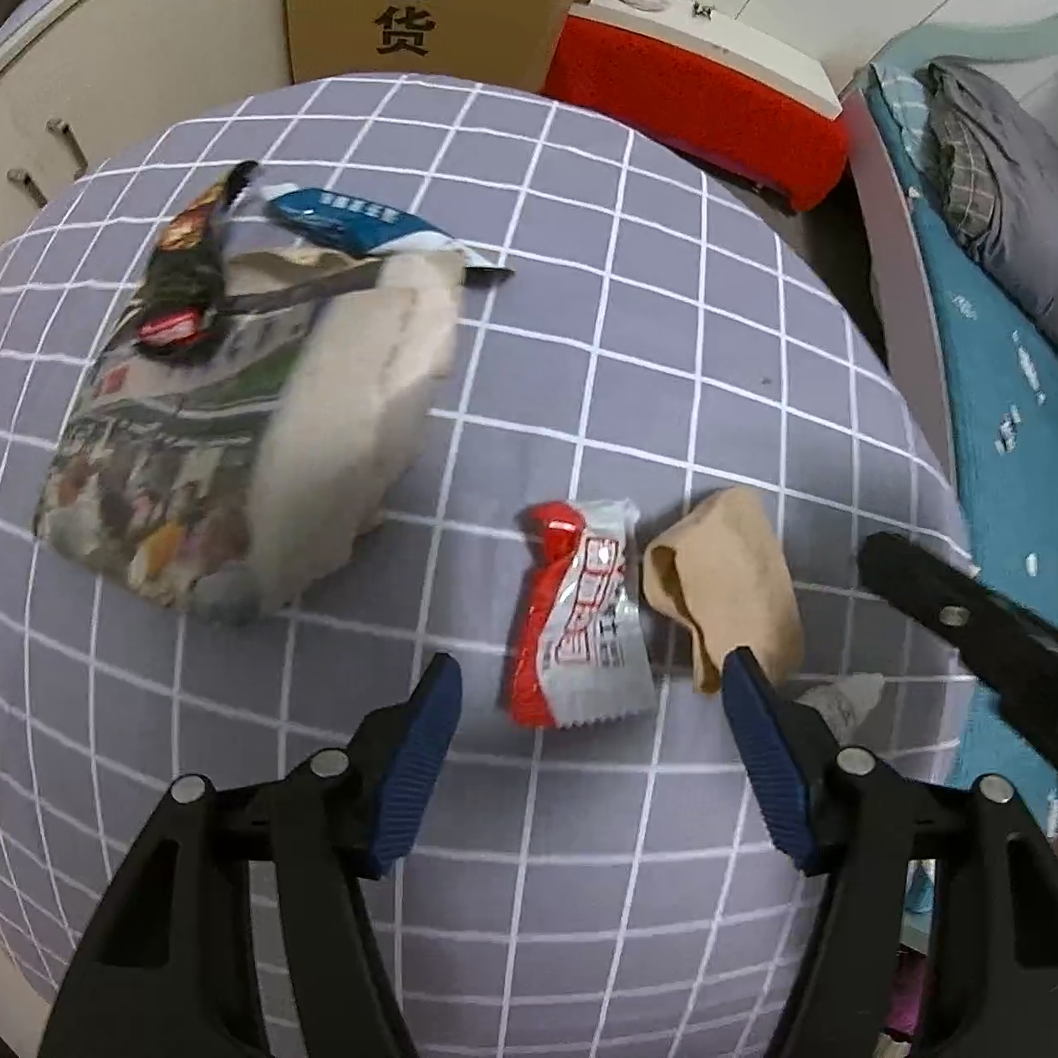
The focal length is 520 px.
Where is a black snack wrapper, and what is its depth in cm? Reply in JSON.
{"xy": [184, 273], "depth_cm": 10.6}
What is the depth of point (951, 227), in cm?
75.2
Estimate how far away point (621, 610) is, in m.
0.150
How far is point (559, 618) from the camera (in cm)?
14.1
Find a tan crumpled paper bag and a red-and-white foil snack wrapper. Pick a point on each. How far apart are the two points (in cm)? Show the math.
Tan crumpled paper bag: pixel (718, 580), depth ~ 14.4 cm
Red-and-white foil snack wrapper: pixel (576, 615), depth ~ 14.3 cm
Offset in the image plane ~ 4.2 cm
Depth offset = 14.4 - 14.3 = 0.1 cm
Distance = sqrt(offset in the image plane**2 + depth offset**2) = sqrt(4.2**2 + 0.1**2) = 4.2 cm
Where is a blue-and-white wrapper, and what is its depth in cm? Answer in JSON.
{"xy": [368, 221], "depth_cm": 13.7}
